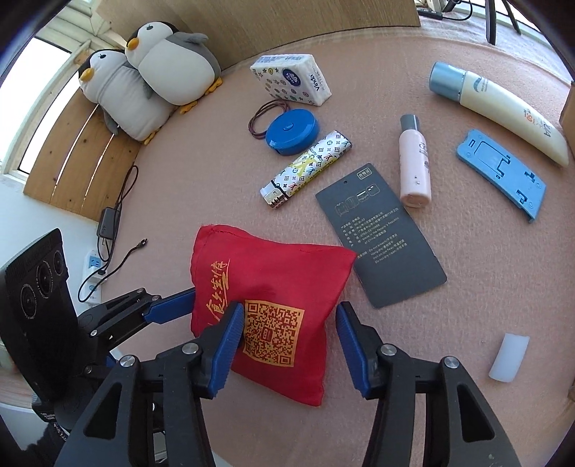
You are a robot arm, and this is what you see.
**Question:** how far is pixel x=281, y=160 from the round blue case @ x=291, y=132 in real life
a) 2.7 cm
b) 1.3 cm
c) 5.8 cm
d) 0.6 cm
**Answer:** a) 2.7 cm

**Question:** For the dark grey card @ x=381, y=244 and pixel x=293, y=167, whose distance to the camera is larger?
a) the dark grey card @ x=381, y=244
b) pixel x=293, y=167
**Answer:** b) pixel x=293, y=167

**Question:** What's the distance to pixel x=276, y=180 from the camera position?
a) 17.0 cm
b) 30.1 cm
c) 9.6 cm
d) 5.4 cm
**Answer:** a) 17.0 cm

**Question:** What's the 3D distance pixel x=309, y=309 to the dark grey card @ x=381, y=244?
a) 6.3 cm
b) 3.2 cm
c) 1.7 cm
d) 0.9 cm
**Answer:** a) 6.3 cm

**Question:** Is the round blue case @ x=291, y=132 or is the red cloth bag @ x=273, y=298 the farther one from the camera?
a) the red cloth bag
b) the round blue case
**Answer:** b) the round blue case

